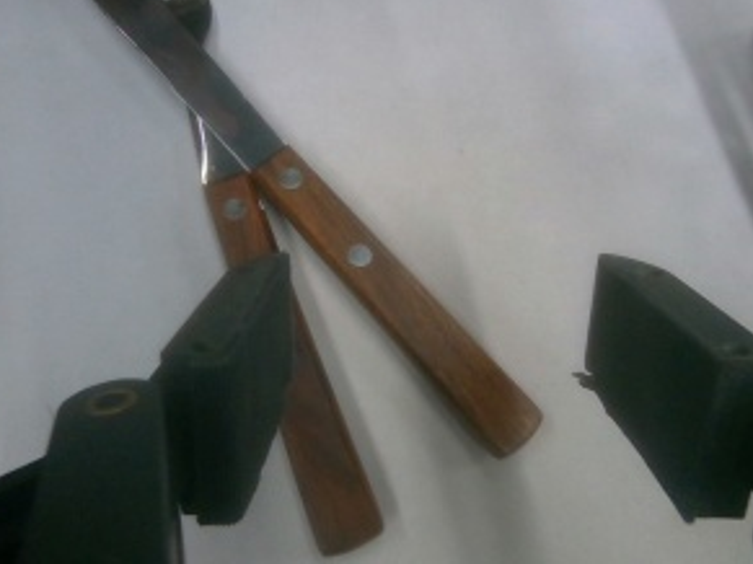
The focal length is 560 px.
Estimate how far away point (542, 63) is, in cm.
16.9
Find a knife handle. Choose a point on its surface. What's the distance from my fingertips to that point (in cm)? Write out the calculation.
Where the fingertips would meet: pixel (434, 286), depth: about 11.2 cm
Knife handle: pixel (503, 415), depth: about 13.7 cm
Ahead = object depth - fingertip depth = 13.7 - 11.2 = 2.5 cm
Right of the fingertips: about 1.9 cm
Down from the fingertips: about 3.3 cm
Straight-line distance = sqrt(ahead^2 + right^2 + down^2) = sqrt(2.5^2 + 1.9^2 + 3.3^2) = 4.6 cm
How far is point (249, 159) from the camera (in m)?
0.152
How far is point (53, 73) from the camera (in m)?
0.165
